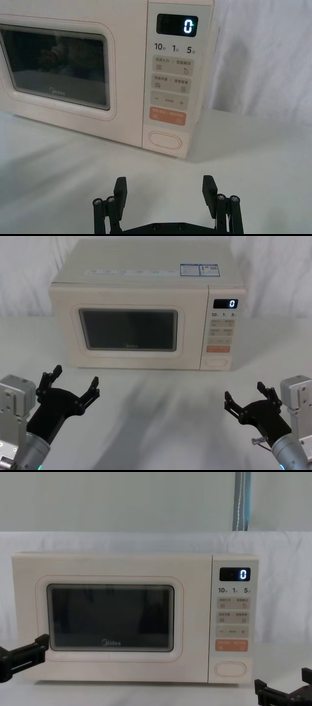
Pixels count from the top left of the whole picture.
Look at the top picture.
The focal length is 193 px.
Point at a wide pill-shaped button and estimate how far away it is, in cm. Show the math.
Location: (166, 140)
Endpoints: (148, 136), (181, 144)
Apparent size = sqrt((181 - 148)^2 + (144 - 136)^2) = 34 px
Real size: about 5.7 cm
Distance from the camera = focal length * real size / apparent size = 193 * 5.7 / 34 = 32.4 cm
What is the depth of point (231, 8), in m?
0.499
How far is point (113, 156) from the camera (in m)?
0.340
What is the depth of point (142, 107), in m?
0.309
